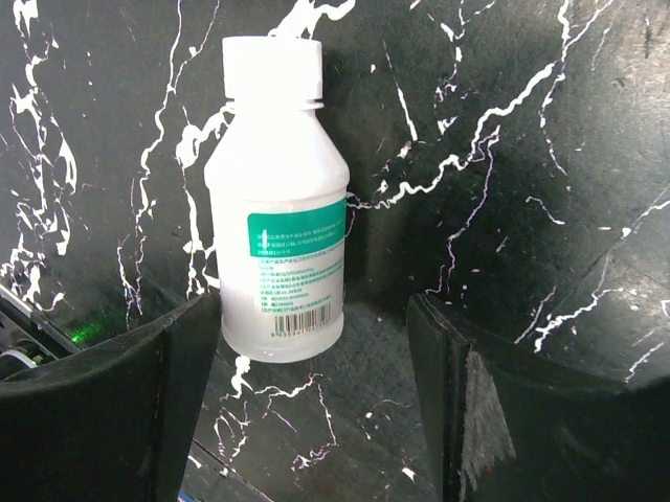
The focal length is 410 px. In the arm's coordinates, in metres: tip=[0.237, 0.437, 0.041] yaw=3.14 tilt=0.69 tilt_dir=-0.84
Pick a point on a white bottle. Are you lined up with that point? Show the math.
White bottle: pixel (281, 242)
Spot straight below the gripper: (313, 301)
Gap right in the image: about 0.002 m
Gap up in the image: about 0.030 m
Image right, in the arm's axes = (cos(yaw), sin(yaw)) = (cos(3.14), sin(3.14)) = (-1.000, 0.002)
Image up, in the arm's axes = (-sin(yaw), cos(yaw)) = (-0.002, -1.000)
Move = gap right * image right + gap up * image up = 0.002 * (-1.000, 0.002) + 0.030 * (-0.002, -1.000) = (-0.002, -0.030) m
New position = tip + move = (0.237, 0.437) + (-0.002, -0.030) = (0.235, 0.407) m
Length of the move = sqrt((-0.002)^2 + (-0.030)^2) = 0.030 m
Lined up (within 0.02 m)? 0.030 >= 0.02, so no
